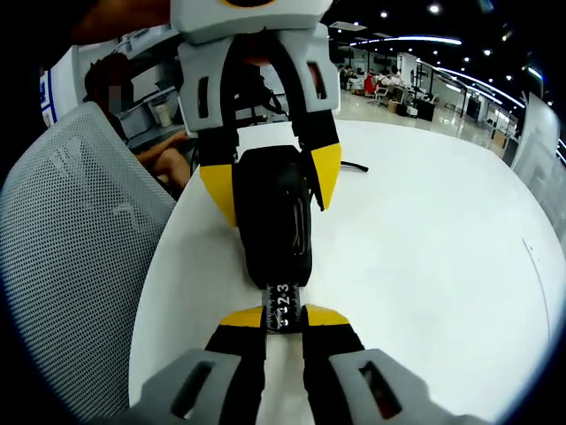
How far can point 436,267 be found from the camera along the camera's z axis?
13.3 centimetres

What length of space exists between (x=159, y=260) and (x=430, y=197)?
34.4cm

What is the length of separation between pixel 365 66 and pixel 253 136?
6.006 metres

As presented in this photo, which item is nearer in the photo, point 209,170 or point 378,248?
point 209,170

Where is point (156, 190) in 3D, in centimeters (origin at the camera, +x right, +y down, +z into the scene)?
(-17.7, -3.8, 20.9)

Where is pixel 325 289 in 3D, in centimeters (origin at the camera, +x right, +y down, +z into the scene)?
(3.0, 5.5, 13.5)

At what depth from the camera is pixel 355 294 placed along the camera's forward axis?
129 millimetres

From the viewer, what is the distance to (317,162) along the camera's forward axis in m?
0.115

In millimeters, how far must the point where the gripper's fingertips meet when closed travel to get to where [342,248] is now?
68

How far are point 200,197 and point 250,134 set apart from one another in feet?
0.720

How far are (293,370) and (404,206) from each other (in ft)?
0.671

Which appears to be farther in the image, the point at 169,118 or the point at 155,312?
the point at 169,118

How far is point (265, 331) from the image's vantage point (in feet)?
0.282

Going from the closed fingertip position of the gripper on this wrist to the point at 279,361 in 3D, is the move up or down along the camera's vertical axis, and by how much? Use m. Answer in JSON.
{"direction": "down", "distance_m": 0.034}

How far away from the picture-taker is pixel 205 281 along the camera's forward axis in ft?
0.474

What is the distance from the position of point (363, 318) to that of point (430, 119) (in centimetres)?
508.8

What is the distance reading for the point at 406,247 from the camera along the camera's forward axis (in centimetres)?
15.4

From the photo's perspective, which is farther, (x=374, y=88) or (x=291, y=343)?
(x=374, y=88)

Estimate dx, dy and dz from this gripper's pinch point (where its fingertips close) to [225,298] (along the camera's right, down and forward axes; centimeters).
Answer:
(-5.2, 0.2, 0.8)

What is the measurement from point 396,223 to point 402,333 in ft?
0.377

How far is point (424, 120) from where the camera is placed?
9.896ft

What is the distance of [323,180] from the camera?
12.2 cm

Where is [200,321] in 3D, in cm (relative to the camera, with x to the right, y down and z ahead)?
(-6.7, 8.0, 11.9)

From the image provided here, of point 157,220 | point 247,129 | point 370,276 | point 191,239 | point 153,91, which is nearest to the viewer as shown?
point 370,276

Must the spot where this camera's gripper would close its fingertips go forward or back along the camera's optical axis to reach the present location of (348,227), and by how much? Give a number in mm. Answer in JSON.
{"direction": "forward", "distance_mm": 51}

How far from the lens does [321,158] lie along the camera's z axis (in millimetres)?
113

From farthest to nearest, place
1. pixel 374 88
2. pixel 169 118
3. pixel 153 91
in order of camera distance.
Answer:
1. pixel 374 88
2. pixel 153 91
3. pixel 169 118
